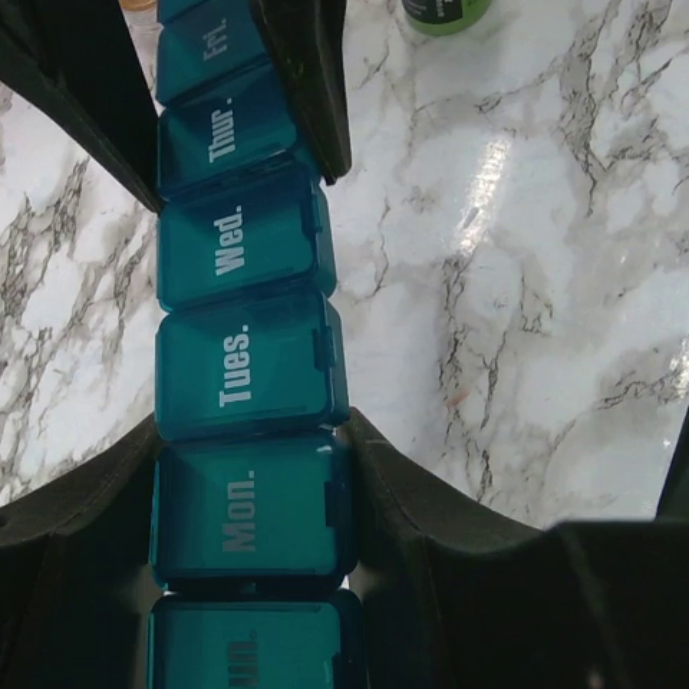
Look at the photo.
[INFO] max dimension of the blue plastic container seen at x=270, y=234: 4.1 cm
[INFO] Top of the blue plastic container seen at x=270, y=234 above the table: 17.9 cm
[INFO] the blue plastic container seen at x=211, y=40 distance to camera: 13.9 cm
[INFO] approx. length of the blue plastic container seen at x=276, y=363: 4.0 cm
